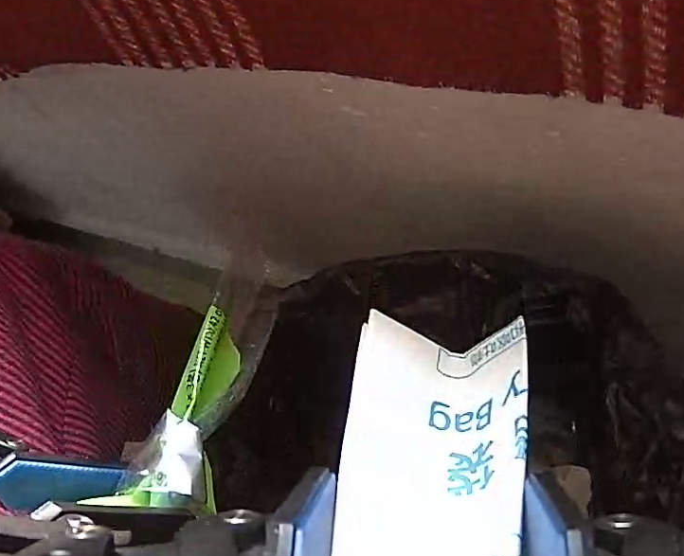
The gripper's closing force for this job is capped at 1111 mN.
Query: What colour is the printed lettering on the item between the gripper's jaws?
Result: Blue
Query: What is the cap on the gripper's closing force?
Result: 1111 mN
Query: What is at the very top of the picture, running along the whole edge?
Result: It is a red woven fabric with lighter stripes.
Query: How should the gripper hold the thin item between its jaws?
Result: Gently, so it doesn't crumple or tear
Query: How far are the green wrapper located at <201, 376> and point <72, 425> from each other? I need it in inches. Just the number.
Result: 5.9
